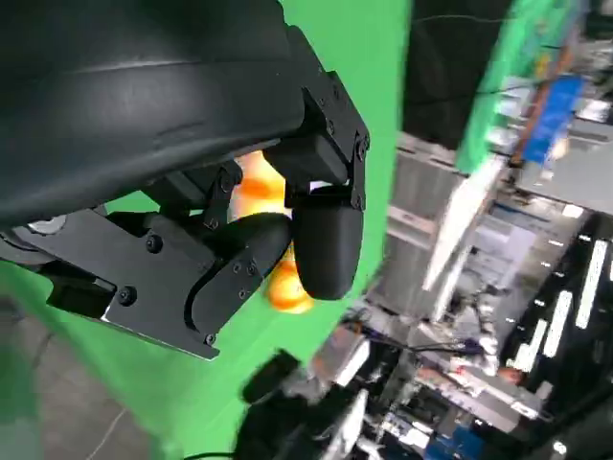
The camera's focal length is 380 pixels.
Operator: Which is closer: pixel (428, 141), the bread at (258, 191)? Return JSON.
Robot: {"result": "bread at (258, 191)"}
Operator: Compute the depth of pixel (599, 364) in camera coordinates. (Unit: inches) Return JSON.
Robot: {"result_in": 158.3}
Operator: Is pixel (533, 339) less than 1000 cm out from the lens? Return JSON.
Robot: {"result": true}
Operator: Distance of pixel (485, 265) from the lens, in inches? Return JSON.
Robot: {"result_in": 207.9}
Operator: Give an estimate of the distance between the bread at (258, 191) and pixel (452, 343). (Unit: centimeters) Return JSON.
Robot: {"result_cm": 270.1}
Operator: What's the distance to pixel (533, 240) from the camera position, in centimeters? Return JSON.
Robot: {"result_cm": 500.5}
